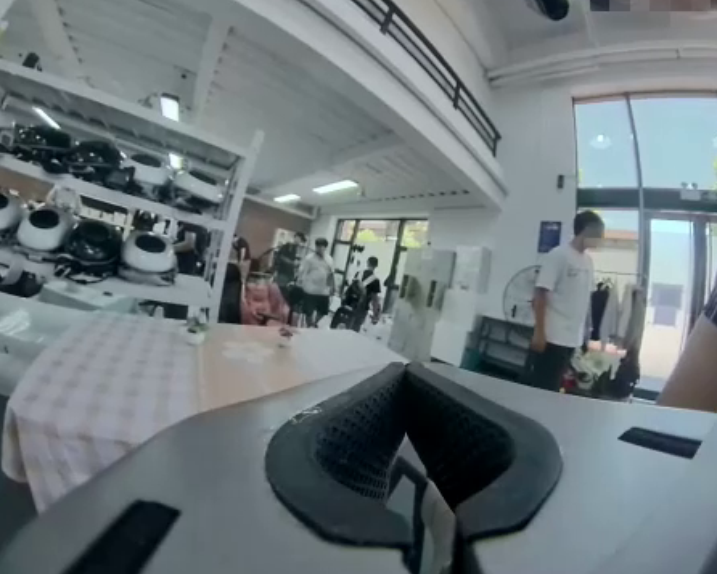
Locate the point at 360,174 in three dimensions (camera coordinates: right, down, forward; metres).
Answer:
(0.002, -1.985, 4.022)

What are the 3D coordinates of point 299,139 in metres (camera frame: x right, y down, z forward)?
(-0.899, -2.055, 3.062)

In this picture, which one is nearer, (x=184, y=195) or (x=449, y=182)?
(x=184, y=195)

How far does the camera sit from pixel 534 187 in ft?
9.352

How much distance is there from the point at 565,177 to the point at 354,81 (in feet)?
10.626

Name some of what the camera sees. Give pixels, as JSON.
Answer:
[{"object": "table", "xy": [102, 381]}]

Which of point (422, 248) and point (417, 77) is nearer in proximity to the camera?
point (417, 77)

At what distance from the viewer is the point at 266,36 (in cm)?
106.6

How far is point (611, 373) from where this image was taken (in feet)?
6.400

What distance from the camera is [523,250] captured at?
9.817 feet

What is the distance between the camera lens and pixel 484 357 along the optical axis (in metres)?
3.213

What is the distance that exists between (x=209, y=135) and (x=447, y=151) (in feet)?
7.103

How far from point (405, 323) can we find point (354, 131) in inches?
119.08

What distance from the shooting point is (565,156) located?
2.480 meters

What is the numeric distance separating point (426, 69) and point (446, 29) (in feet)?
4.487

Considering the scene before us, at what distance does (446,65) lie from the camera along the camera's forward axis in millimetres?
2101

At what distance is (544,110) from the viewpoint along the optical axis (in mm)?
2636

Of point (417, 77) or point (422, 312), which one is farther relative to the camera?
point (422, 312)
